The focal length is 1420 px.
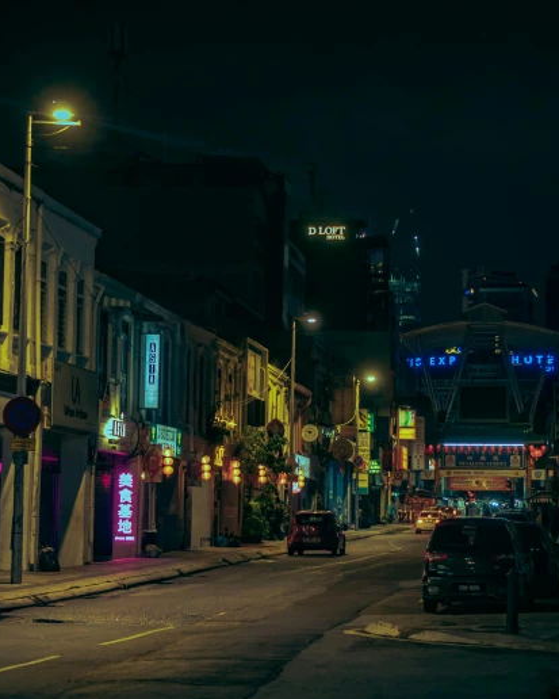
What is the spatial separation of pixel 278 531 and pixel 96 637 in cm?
5148

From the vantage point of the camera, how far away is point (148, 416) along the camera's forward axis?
4908 centimetres

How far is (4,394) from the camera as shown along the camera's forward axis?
35713mm

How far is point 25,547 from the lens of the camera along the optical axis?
121 feet

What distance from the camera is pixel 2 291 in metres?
35.7

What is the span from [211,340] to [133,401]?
1259 centimetres

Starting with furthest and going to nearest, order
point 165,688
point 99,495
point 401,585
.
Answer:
1. point 99,495
2. point 401,585
3. point 165,688

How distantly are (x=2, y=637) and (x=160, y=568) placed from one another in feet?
66.7

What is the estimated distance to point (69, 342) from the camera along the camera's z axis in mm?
40234

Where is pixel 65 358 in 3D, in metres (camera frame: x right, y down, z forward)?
(-6.02, 0.25, 39.93)

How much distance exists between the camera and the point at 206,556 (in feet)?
164

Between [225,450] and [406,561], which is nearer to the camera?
[406,561]

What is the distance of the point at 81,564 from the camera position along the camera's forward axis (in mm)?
41409

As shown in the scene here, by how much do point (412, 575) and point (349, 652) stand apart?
21.5 metres

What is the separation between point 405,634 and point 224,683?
626 cm

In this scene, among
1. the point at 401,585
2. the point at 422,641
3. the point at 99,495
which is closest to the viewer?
the point at 422,641

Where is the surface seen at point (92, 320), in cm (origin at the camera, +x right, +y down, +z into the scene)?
(-558, -87, 4231)

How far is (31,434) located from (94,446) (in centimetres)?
914

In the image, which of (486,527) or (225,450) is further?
(225,450)

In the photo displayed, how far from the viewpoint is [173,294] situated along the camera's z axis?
69673 millimetres

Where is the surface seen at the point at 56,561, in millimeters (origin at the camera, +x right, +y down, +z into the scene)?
(-5866, 5561, 37390)

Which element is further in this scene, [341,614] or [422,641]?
[341,614]

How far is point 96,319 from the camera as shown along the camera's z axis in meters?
42.7
